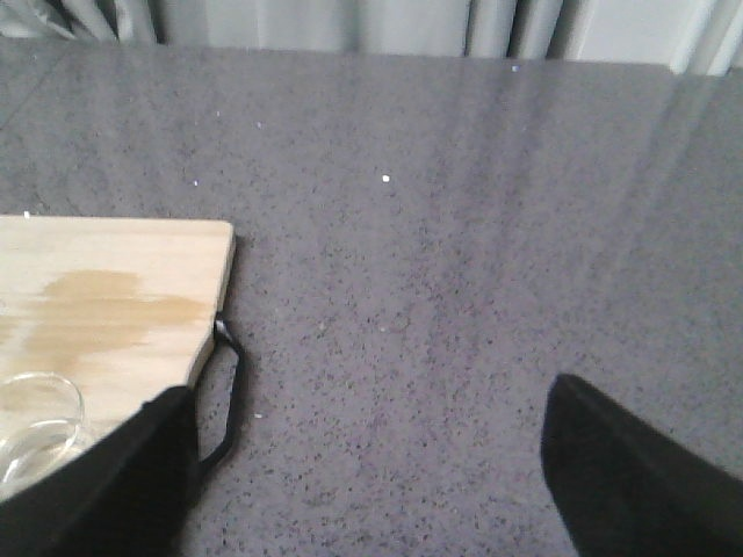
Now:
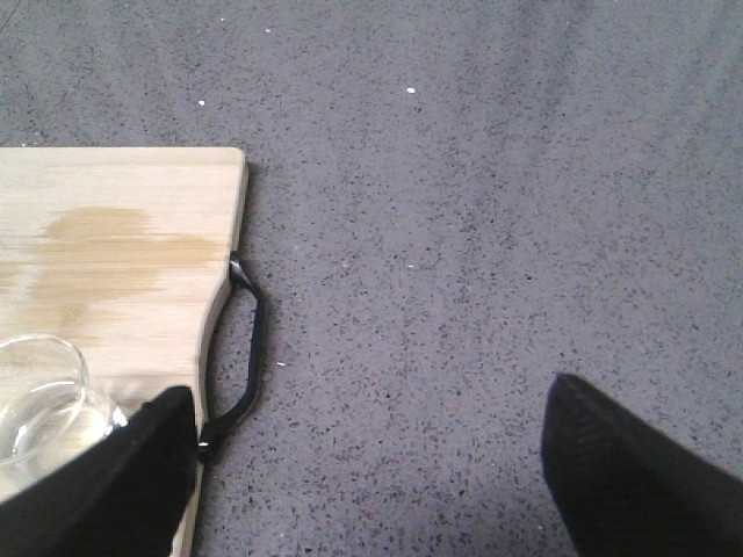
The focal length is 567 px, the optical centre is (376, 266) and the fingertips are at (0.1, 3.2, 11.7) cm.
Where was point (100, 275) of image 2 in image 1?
[92, 330]
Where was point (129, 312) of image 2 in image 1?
[117, 364]
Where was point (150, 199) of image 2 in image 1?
[143, 263]
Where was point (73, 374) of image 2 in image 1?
[67, 413]
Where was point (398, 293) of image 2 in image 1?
[370, 352]
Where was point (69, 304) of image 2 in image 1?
[60, 355]
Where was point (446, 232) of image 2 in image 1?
[415, 300]
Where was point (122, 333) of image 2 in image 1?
[109, 382]
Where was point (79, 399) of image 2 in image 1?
[69, 438]
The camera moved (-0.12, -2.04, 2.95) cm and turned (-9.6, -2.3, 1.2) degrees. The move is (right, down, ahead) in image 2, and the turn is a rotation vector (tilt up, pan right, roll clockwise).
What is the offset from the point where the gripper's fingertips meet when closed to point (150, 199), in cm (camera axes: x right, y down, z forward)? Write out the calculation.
In image 1: (143, 263)
Lens distortion: small
Corrected for the turn = (143, 263) rotated by (9.6, 2.3, -1.2) degrees = (165, 172)
Parallax in y = 172 - 199 = -27 px
Pixels from centre = 172 - 266 = -94 px
Depth = (focal length × move down - pixels from centre × move ahead) / parallax = (567 × (-2.04) - (-94) × 2.95) / (-27) = (-1156.68 - (-277.3)) / (-27) = -879.38 / (-27) = 32.6 cm
Right of the camera = (x - centre x) × depth / focal length = (150 - 376) × 32.6 / 567 = -13.0 cm
Down from the camera = (y - centre y) × depth / focal length = (199 - 266) × 32.6 / 567 = -3.9 cm
Offset = (right, down, depth) - fingertips = (-13.0, -3.9, 32.6) - (0.1, 3.2, 11.7) = (-13.1, -7.1, 20.9) cm
If I closed now, would that point be between the fingertips? no
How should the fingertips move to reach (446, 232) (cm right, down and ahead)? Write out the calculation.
In image 1: (415, 300)
Lens distortion: small
Corrected for the turn = (415, 300) rotated by (9.6, 2.3, -1.2) degrees = (438, 204)
Parallax in y = 204 - 232 = -28 px
Pixels from centre = 204 - 266 = -62 px
Depth = (focal length × move down - pixels from centre × move ahead) / parallax = (567 × (-2.04) - (-62) × 2.95) / (-28) = (-1156.68 - (-182.9)) / (-28) = -973.78 / (-28) = 34.8 cm
Right of the camera = (x - centre x) × depth / focal length = (446 - 376) × 34.8 / 567 = 4.3 cm
Down from the camera = (y - centre y) × depth / focal length = (232 - 266) × 34.8 / 567 = -2.1 cm
Offset = (right, down, depth) - fingertips = (4.3, -2.1, 34.8) - (0.1, 3.2, 11.7) = (4.2, -5.3, 23.1) cm
If I closed now, would that point be between the fingertips? no
